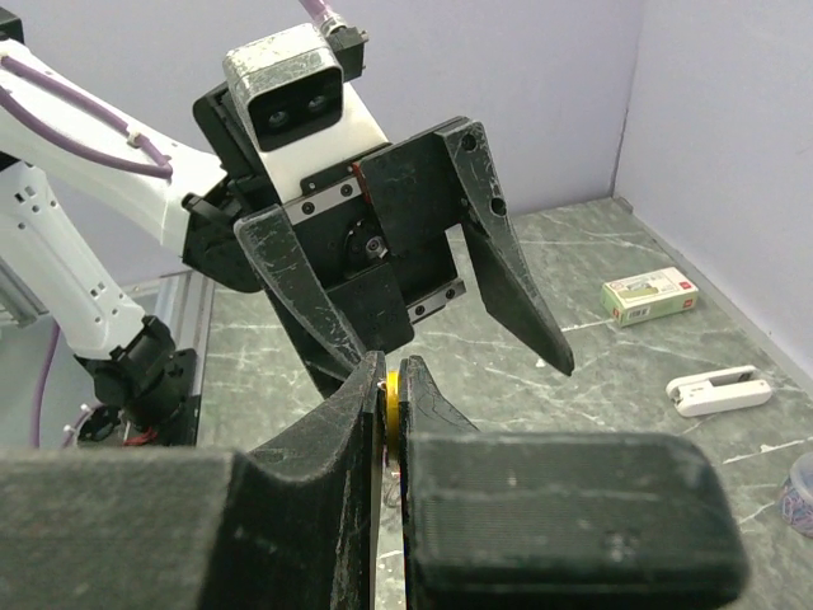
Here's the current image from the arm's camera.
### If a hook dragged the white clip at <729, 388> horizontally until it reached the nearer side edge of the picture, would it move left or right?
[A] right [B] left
[A] right

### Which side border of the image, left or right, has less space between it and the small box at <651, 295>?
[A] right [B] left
[A] right

